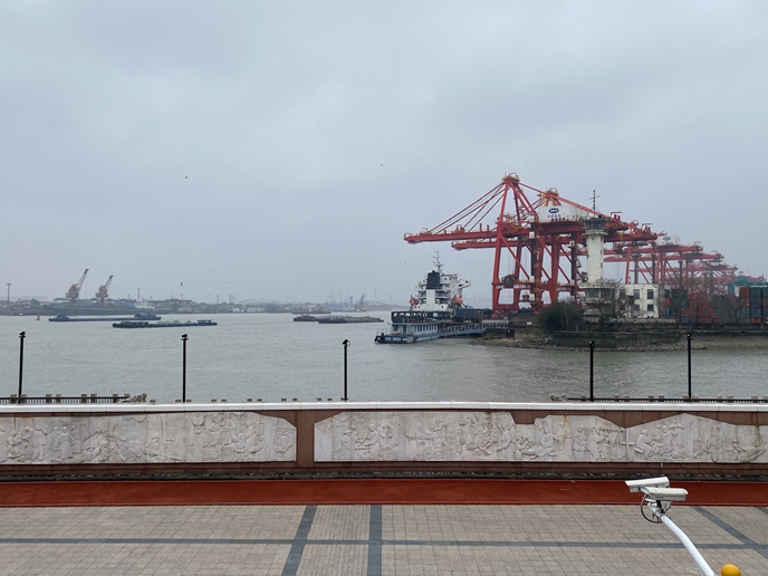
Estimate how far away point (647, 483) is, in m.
5.877
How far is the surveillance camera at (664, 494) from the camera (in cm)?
560.0
